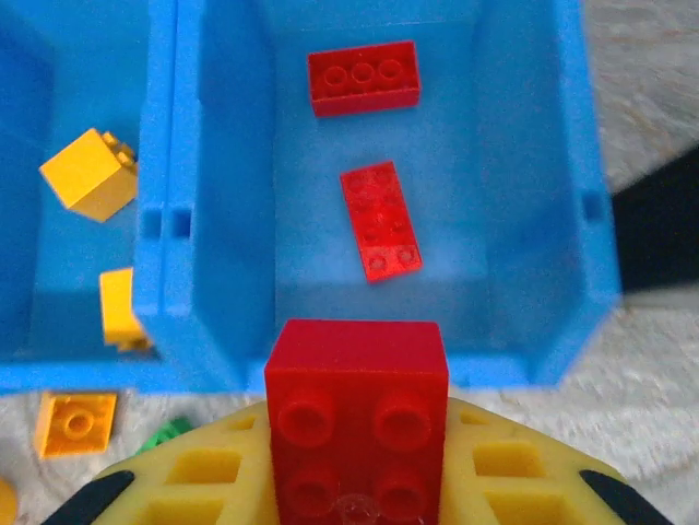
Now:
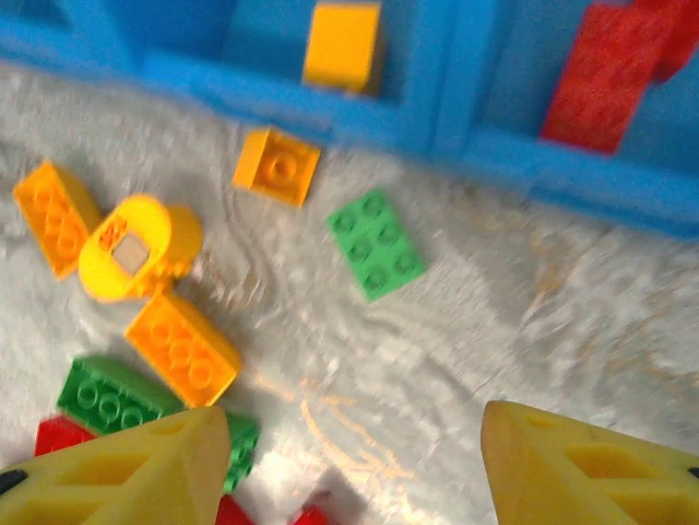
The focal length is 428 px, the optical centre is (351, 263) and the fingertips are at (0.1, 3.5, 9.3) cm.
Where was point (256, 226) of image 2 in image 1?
[70, 476]
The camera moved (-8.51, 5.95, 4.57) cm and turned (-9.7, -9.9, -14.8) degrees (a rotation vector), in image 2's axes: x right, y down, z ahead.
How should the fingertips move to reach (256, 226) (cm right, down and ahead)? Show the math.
Same point in image 1: (70, 476)
Lens distortion: small
Corrected for the turn = (70, 476) rotated by (9.7, 9.9, 14.8) degrees = (147, 320)
Disparity in x = 147 - 256 = -109 px
Pixels from centre = 147 - 351 = -204 px
Depth = (focal length × move right - pixels from centre × move ahead) / disparity = (428 × (-8.51) - (-204) × 4.57) / (-109) = (-3642.28 - (-932.28)) / (-109) = -2710 / (-109) = 24.9 cm
Right of the camera = (x - centre x) × depth / focal length = (256 - 351) × 24.9 / 428 = -5.5 cm
Down from the camera = (y - centre y) × depth / focal length = (226 - 263) × 24.9 / 428 = -2.2 cm
Offset = (right, down, depth) - fingertips = (-5.5, -2.2, 24.9) - (0.1, 3.5, 9.3) = (-5.6, -5.7, 15.6) cm
Between the fingers? no
